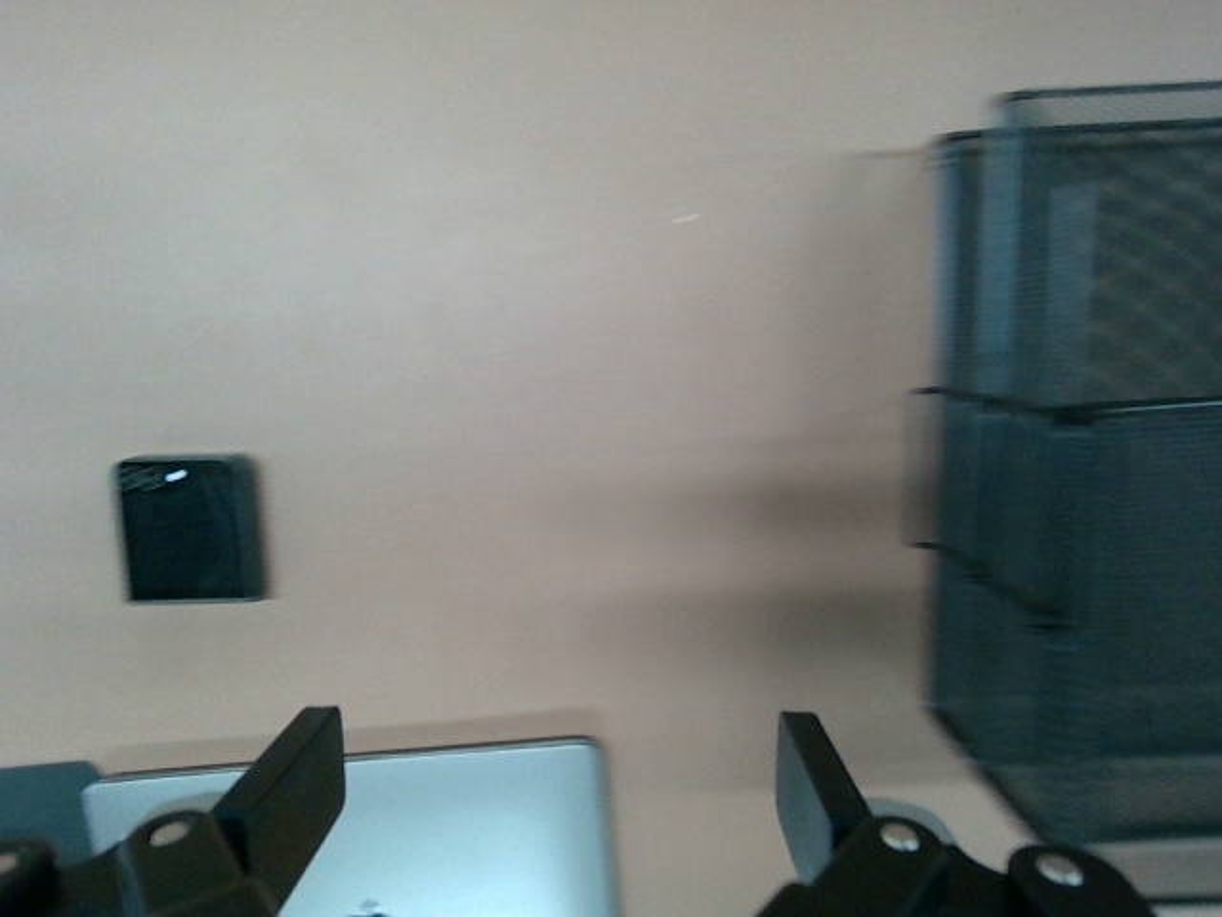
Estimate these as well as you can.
The real width of the small squarish black phone at pixel (188, 530) is roughly 8 centimeters.
The closed grey laptop at pixel (384, 824) has a depth from the camera of 44 centimeters.
